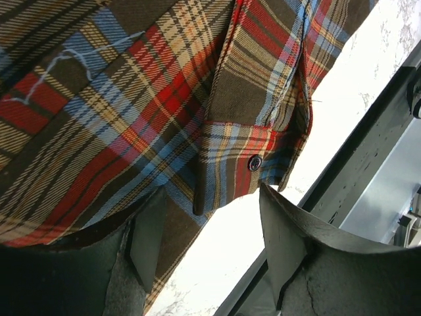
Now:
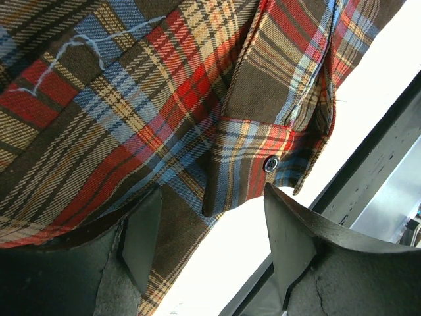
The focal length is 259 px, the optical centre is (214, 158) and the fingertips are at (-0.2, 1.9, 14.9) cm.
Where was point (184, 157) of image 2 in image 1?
[174, 161]
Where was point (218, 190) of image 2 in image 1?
[207, 190]
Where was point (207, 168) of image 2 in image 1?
[195, 169]
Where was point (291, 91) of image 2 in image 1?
[269, 94]
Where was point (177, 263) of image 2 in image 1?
[172, 263]
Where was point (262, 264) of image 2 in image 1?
[256, 261]
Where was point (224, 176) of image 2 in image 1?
[211, 176]
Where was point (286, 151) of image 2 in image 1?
[268, 150]
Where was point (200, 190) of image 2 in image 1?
[190, 190]
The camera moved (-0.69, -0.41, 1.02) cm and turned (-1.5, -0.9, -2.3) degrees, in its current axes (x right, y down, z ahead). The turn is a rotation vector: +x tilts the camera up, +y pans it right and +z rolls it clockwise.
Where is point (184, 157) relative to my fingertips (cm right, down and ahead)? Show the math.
Same point in image 1: (174, 161)
Lens distortion: small
Corrected for the turn = (174, 161) rotated by (1.5, 0.9, 2.3) degrees = (178, 153)
Parallax in x = 178 - 184 = -6 px, too small to triangulate
Estimated depth: about 13.9 cm
Right of the camera = (x - centre x) * depth / focal length = (184 - 214) * 13.9 / 259 = -1.6 cm
Down from the camera = (y - centre y) * depth / focal length = (157 - 158) * 13.9 / 259 = -0.1 cm
From the fingertips = (right, down, depth) - fingertips = (-1.6, -0.1, 13.9) - (-0.2, 1.9, 14.9) = (-1.4, -2.0, -1.0) cm
Between the fingers? no
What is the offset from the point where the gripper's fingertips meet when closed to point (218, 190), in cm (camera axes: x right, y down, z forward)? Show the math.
Same point in image 1: (207, 190)
Lens distortion: small
Corrected for the turn = (207, 190) rotated by (1.5, 0.9, 2.3) degrees = (210, 183)
Parallax in x = 210 - 218 = -8 px, too small to triangulate
Estimated depth: about 14.0 cm
Right of the camera = (x - centre x) * depth / focal length = (218 - 214) * 14.0 / 259 = 0.2 cm
Down from the camera = (y - centre y) * depth / focal length = (190 - 158) * 14.0 / 259 = 1.7 cm
From the fingertips = (right, down, depth) - fingertips = (0.2, 1.7, 14.0) - (-0.2, 1.9, 14.9) = (0.4, -0.2, -0.9) cm
Between the fingers? yes
